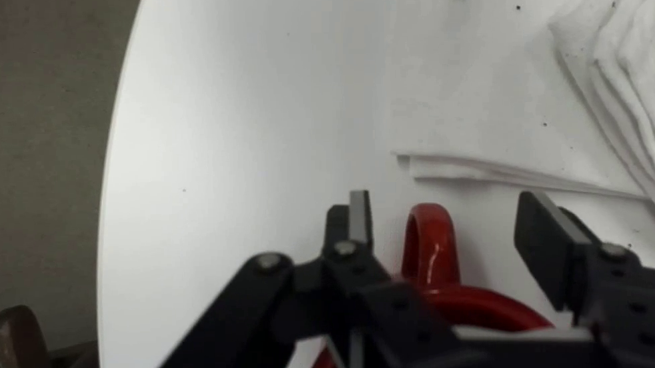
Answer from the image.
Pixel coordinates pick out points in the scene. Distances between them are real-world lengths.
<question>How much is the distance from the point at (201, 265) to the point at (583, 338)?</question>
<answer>16.6 centimeters</answer>
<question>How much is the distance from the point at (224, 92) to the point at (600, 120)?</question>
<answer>16.4 centimeters</answer>
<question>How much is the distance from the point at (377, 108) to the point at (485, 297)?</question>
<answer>11.1 centimeters</answer>
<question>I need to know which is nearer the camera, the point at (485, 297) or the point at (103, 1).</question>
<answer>the point at (485, 297)</answer>
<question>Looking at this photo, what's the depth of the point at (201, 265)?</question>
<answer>22.4 centimeters</answer>
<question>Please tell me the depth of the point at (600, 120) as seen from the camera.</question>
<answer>19.4 centimeters</answer>
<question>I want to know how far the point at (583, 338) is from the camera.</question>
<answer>9.9 centimeters</answer>
